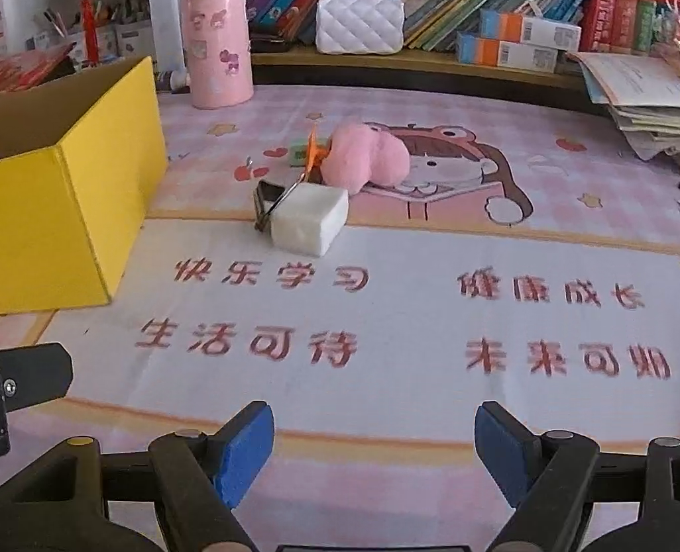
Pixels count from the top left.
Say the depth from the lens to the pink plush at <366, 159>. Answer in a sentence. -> The camera is 407 mm from the pink plush at <366, 159>.
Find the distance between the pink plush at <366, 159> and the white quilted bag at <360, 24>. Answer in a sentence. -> It comes to 353 mm.
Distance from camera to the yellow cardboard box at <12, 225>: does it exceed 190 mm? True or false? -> true
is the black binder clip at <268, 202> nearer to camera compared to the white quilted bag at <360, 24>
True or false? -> true
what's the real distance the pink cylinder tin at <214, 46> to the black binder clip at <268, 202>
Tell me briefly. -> Close to 331 mm.
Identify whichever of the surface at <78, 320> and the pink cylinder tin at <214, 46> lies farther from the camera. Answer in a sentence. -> The farther one is the pink cylinder tin at <214, 46>.
